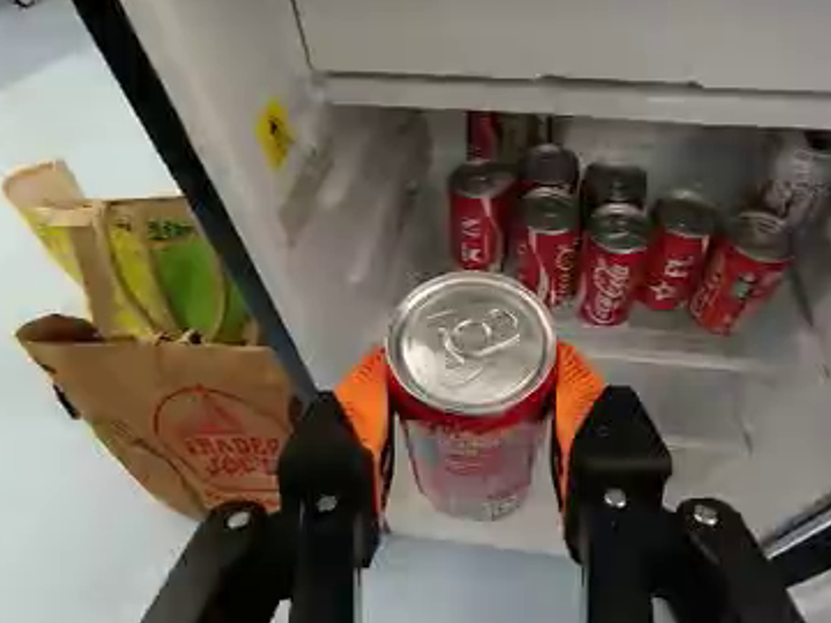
Towing the red-and-silver can at pixel 474,344 and the red can at pixel 617,236 away from the lens together, is the red can at pixel 617,236 the trailing one? no
Is the red can at pixel 617,236's pixel column index in the image higher than the red-and-silver can at pixel 474,344's? yes
If the red can at pixel 617,236 had been mistakenly moved to exactly where the red-and-silver can at pixel 474,344 is, which way would it need to go back in the image, left or right? right
Ranked by vertical place in the image, with rank 1 nearest the top edge, which of the red-and-silver can at pixel 474,344 or the red can at pixel 617,236 has the higher-numbered rank? the red-and-silver can
